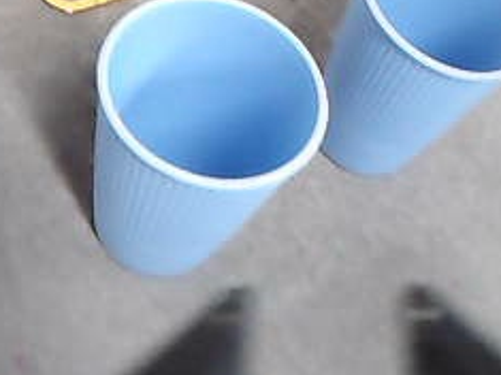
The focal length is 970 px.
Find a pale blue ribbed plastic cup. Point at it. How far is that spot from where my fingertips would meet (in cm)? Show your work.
Where the fingertips would meet: pixel (326, 318), depth ≈ 13.3 cm
Pale blue ribbed plastic cup: pixel (442, 20), depth ≈ 45.8 cm
Forward = object depth − fingertip depth = 45.8 − 13.3 = 32.5 cm
Right of the fingertips ≈ 5.5 cm
Down from the fingertips ≈ -7.5 cm
Straight-line distance = √(forward² + right² + down²) = √(32.5² + 5.5² + (-7.5)²) = 33.8 cm
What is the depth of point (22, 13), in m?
0.464
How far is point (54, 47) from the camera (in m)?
0.460
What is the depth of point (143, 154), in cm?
31.4
